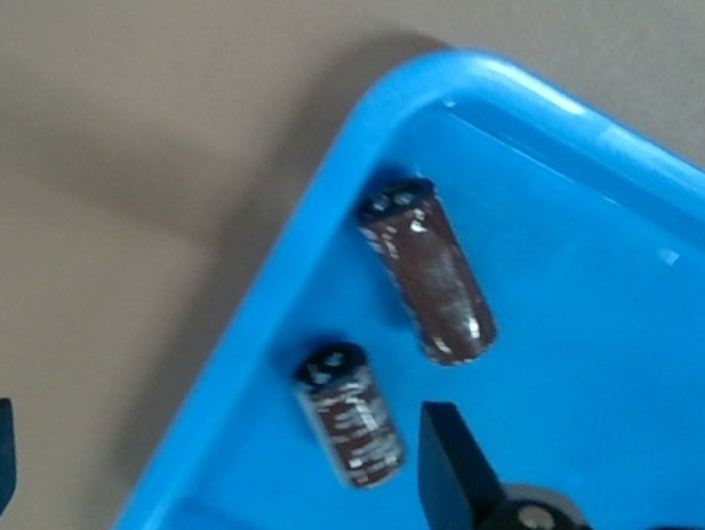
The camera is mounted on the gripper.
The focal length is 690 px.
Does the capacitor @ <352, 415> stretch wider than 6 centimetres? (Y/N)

N

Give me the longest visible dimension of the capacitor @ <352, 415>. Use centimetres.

I make the capacitor @ <352, 415> about 5.1 centimetres.

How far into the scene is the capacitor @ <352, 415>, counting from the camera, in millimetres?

It's 245 millimetres away.

